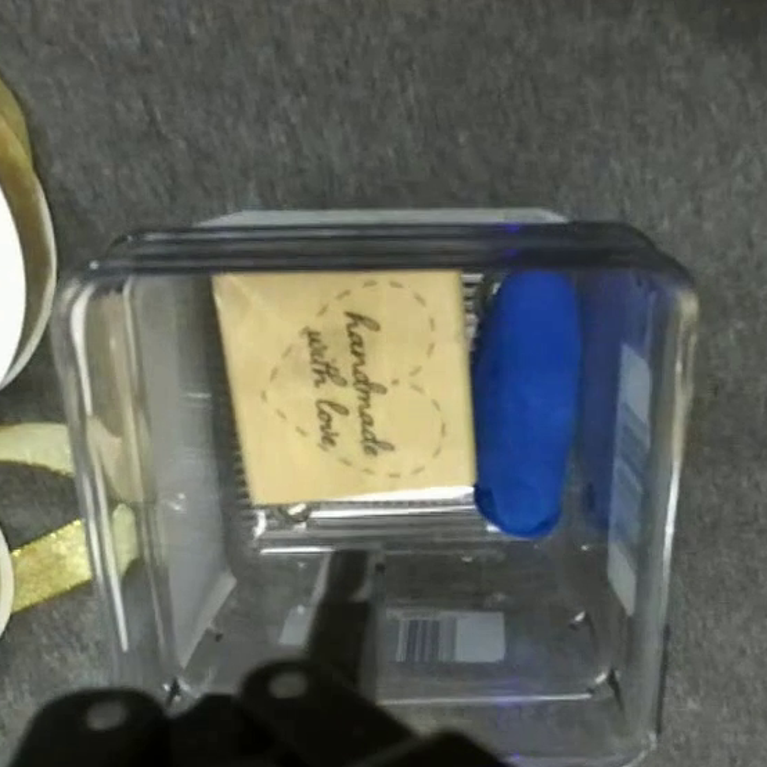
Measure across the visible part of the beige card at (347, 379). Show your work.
True size ≈ 4.9 cm
Edges: (233, 391), (468, 367)
Size in the image = √((468 − 233)² + (391 − 367)²) = 236 px
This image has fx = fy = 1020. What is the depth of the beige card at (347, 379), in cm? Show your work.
Distance from the camera = focal length × true size ÷ size in the image = 1020 × 4.9 ÷ 236 = 21.2 cm
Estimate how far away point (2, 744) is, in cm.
30.9
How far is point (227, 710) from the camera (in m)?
0.114
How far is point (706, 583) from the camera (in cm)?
29.5
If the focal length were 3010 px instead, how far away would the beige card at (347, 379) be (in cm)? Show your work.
Distance from the camera = focal length × true size ÷ size in the image = 3010 × 4.9 ÷ 236 = 62.5 cm
